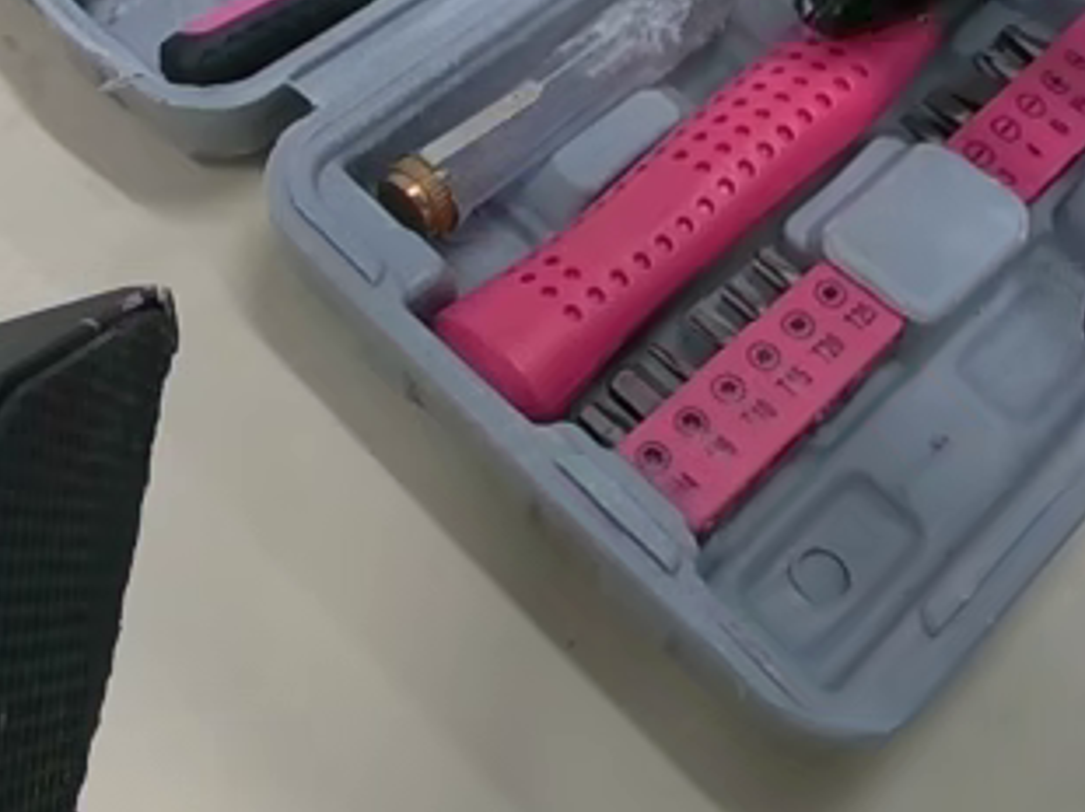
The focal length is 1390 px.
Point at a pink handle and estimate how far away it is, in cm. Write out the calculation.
Position in the image: (722, 180)
Edges: (659, 144), (744, 237)
Size in pixels = sqrt((744 - 659)^2 + (237 - 144)^2) = 126 px
Real size ≈ 1.9 cm
Depth = focal length * real size / size in pixels = 1390 * 1.9 / 126 = 21.0 cm
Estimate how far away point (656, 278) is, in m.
0.20
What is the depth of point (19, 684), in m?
0.07
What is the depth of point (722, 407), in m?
0.19
